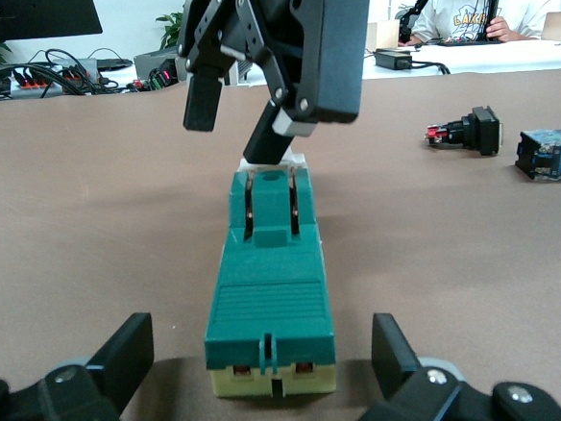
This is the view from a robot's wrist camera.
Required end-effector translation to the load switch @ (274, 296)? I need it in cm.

right: 0.6 centimetres; up: 2.7 centimetres; back: 2.5 centimetres

